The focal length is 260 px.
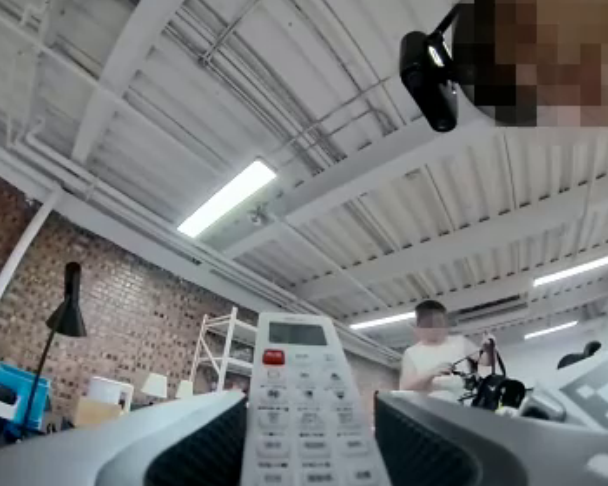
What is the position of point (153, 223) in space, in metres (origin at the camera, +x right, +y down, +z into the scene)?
(-1.628, -0.237, 2.640)

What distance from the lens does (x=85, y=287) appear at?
2183mm

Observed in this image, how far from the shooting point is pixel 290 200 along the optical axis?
2.59 meters

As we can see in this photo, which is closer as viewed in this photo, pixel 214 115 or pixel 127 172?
pixel 214 115

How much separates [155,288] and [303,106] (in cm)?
248.6

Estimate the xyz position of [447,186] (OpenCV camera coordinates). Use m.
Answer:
(1.431, -0.583, 2.451)

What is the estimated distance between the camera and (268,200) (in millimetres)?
2827

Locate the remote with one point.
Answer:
[306,434]

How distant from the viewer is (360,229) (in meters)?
3.10

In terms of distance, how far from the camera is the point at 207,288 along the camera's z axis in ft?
10.94

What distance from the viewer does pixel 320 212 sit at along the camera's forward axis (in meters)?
2.49

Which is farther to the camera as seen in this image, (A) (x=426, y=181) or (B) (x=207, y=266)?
(B) (x=207, y=266)

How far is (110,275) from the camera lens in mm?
2425

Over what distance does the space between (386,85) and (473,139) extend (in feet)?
2.44

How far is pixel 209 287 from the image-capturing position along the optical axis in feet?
11.04

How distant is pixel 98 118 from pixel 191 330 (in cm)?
244.3

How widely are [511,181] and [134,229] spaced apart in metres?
4.16
